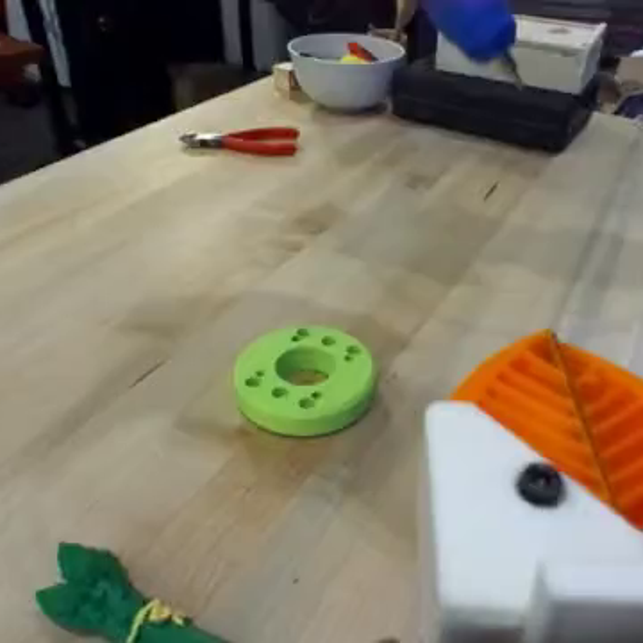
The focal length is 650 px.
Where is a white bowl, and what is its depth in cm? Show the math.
Pixel: (347, 66)
Endpoints: (293, 72), (393, 72)
Apparent size = 393 - 293 = 100 px
Physical size ≈ 12.8 cm
Depth = focal length × physical size / apparent size = 650 × 12.8 / 100 = 83.2 cm
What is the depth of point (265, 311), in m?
0.491
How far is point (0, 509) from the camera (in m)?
0.337
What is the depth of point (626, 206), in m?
0.670
